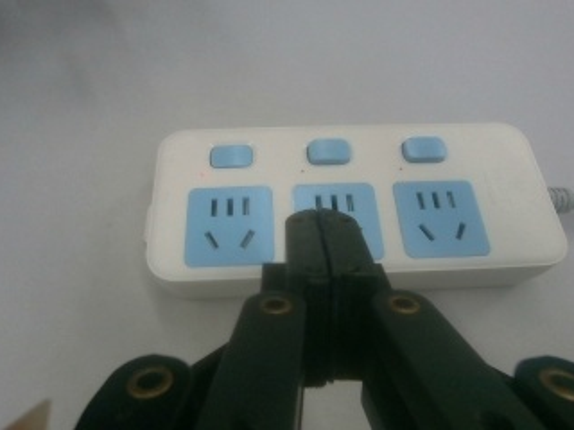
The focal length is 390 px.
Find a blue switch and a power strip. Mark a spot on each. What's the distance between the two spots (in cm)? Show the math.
Blue switch: pixel (329, 151), depth: about 16.6 cm
Power strip: pixel (440, 189), depth: about 16.2 cm
Difference in the image plane: about 4.9 cm
Depth difference = 16.6 - 16.2 = 0.4 cm
Distance = sqrt(difference in the image plane^2 + depth difference^2) = sqrt(4.9^2 + 0.4^2) = 4.9 cm
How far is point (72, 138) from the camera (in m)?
0.204
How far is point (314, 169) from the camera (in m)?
0.166
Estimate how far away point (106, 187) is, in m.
0.192
